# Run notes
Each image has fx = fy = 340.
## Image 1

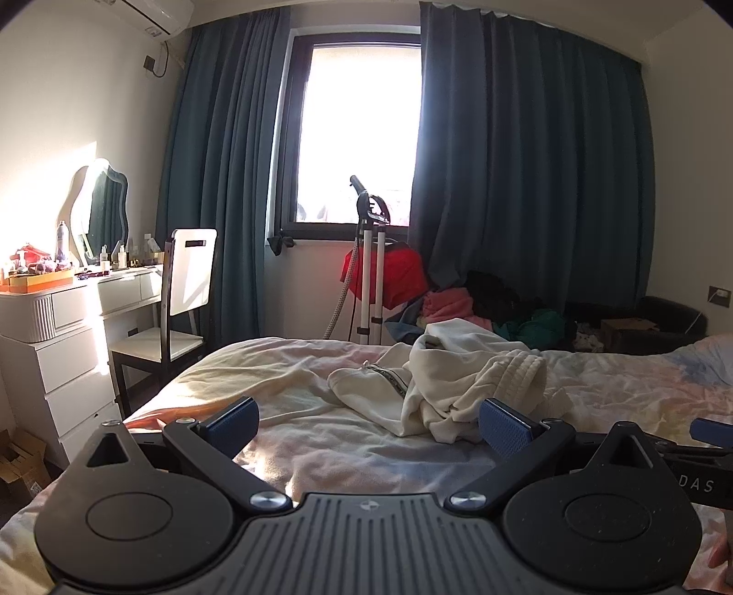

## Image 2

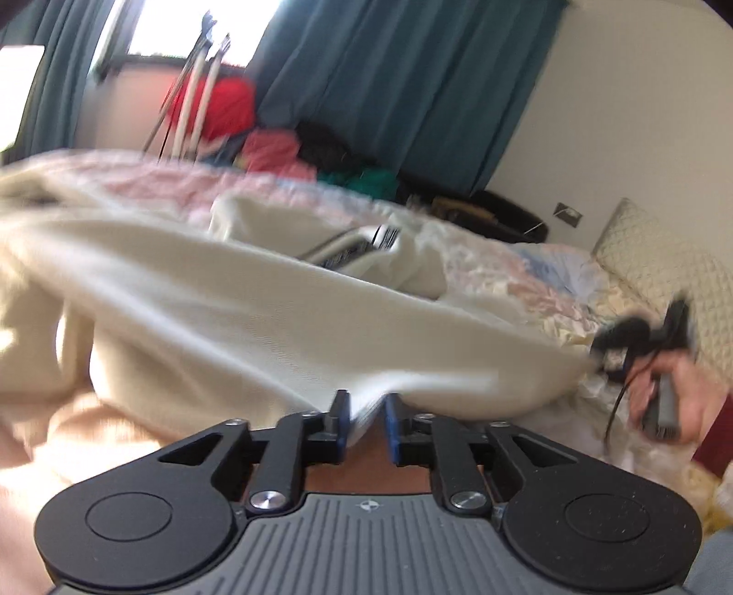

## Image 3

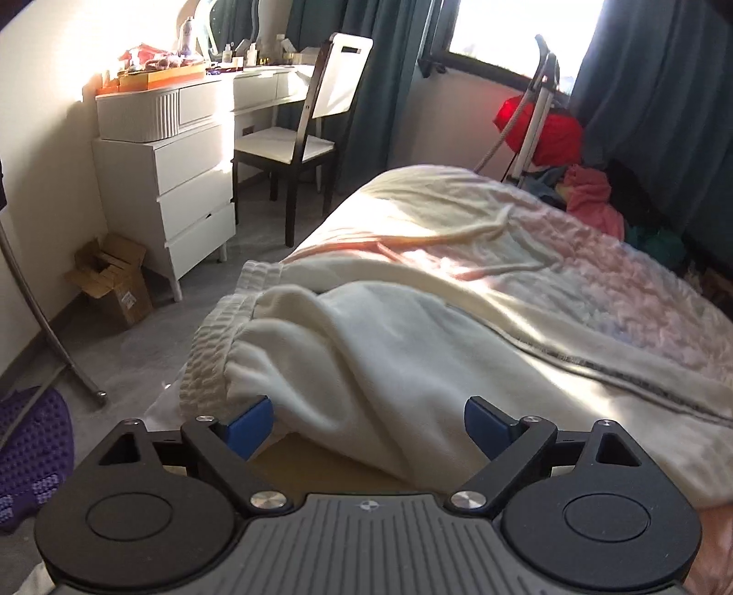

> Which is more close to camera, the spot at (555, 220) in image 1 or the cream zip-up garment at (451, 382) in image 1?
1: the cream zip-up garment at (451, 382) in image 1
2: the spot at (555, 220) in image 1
1
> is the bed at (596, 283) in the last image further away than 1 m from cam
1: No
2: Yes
1
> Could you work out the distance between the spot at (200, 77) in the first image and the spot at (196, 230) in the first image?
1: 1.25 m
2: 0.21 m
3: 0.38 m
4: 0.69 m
1
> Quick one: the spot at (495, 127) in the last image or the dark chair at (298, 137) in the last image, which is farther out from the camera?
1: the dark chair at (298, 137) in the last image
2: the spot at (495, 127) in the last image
2
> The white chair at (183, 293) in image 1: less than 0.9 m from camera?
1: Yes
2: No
2
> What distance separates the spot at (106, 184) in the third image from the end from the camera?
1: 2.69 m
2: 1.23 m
2
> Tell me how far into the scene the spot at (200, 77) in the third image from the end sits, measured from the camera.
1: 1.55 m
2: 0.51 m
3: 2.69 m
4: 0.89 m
1
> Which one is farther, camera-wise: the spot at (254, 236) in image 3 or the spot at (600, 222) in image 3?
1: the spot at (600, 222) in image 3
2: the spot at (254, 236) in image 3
2
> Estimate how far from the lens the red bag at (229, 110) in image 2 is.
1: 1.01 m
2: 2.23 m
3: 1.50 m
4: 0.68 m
1
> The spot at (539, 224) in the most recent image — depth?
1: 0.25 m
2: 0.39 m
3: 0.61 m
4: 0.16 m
3
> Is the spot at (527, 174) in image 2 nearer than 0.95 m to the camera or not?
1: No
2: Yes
1
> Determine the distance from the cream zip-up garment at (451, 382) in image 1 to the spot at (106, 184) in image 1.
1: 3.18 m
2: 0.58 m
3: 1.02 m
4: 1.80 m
4
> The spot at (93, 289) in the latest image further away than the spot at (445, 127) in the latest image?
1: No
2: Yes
1
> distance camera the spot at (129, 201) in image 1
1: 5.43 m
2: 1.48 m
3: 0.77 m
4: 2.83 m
2
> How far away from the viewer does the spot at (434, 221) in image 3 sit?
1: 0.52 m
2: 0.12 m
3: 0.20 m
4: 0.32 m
1
